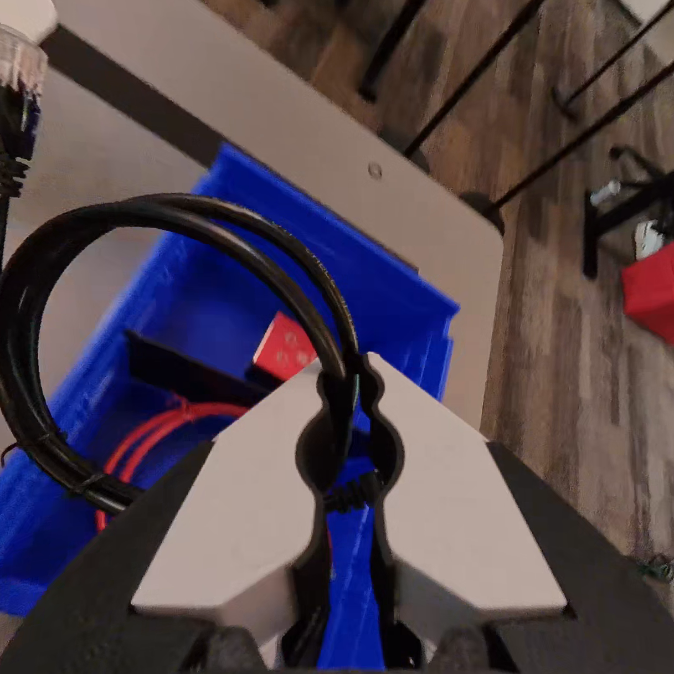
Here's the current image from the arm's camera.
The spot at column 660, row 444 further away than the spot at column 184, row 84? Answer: Yes.
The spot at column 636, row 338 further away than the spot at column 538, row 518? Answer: Yes.
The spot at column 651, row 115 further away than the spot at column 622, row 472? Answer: Yes.
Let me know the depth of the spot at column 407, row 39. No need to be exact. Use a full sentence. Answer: The depth at the spot at column 407, row 39 is 2.1 meters.
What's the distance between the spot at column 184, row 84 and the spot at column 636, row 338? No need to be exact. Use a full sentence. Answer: The spot at column 184, row 84 and the spot at column 636, row 338 sit about 2.3 meters from each other.
